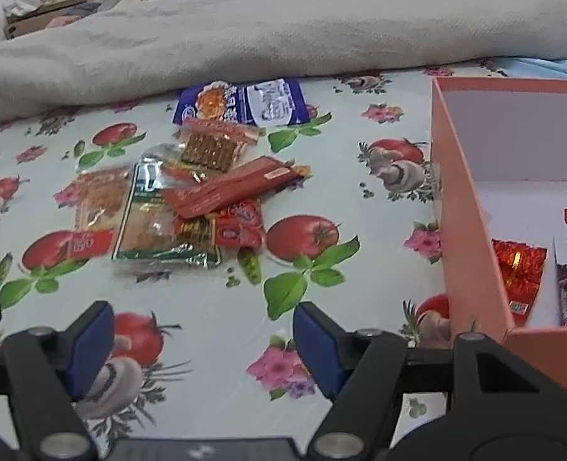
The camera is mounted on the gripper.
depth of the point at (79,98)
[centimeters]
70.0
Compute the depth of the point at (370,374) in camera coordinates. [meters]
0.081
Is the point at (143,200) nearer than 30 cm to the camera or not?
no
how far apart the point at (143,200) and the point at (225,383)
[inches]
9.0
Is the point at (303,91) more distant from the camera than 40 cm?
yes
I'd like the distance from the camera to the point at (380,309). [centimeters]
35.3
